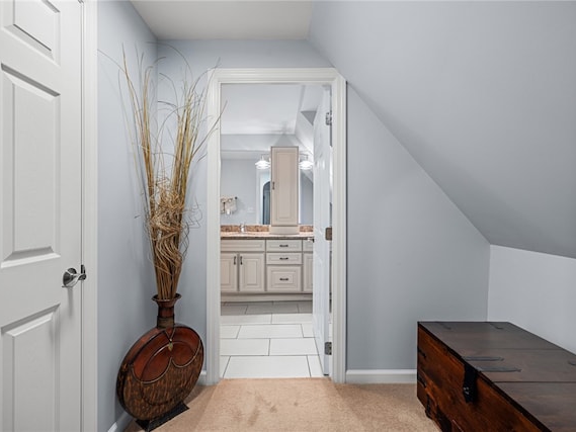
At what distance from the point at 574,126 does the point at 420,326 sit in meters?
1.33

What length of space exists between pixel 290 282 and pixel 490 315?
97.6 inches

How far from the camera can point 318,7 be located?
194 centimetres

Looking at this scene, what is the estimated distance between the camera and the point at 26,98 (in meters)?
1.14

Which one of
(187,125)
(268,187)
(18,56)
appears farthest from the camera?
(268,187)

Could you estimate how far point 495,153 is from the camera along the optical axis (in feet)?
4.67

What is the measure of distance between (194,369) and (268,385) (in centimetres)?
54

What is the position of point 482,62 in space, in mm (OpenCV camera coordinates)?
(619, -491, 1143)

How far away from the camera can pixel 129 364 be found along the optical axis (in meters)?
1.73

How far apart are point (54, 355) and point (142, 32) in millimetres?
1791

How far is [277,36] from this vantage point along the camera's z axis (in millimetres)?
2298

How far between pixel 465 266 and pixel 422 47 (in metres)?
1.51

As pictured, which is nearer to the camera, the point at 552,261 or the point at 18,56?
the point at 18,56

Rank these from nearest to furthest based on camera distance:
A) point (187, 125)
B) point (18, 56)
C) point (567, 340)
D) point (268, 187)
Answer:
point (18, 56)
point (567, 340)
point (187, 125)
point (268, 187)

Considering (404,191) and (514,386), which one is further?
(404,191)

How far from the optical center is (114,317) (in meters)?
1.74

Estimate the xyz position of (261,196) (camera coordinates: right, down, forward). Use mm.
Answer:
(-376, -271, 4992)

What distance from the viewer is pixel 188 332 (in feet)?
6.70

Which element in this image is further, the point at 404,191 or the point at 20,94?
the point at 404,191

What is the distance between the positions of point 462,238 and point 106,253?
6.89 ft

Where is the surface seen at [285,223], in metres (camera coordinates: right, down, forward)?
(-0.03, 0.10, 4.74)

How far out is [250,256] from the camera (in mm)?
4423

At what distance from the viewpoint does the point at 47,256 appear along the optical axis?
4.15ft
